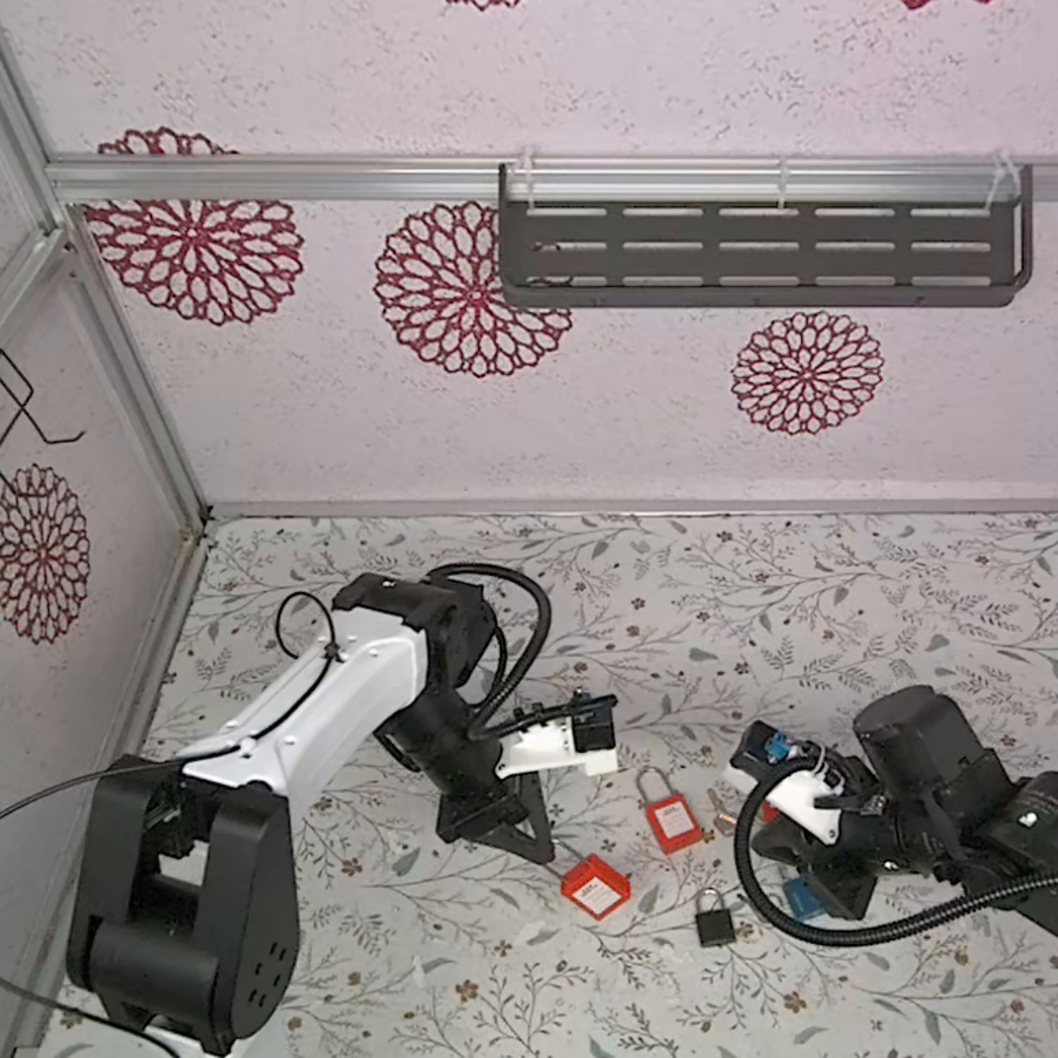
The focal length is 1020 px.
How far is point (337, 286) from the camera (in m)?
1.04
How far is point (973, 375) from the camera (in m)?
1.15
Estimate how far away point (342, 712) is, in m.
0.58
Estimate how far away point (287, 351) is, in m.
1.10
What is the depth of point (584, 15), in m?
0.85
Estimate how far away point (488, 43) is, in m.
0.86
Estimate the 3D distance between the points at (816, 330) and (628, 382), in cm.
21.3
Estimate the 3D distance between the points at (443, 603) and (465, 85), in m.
0.51
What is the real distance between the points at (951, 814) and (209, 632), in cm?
83.8
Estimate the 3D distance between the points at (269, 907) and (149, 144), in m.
0.76
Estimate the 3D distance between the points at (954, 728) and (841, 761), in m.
0.11
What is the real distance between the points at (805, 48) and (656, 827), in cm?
69.9
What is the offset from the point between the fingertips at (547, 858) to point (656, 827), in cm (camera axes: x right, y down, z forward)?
9.0, 0.5, 13.6
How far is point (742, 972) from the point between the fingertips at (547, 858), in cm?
21.1
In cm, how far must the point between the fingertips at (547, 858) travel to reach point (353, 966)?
21.6
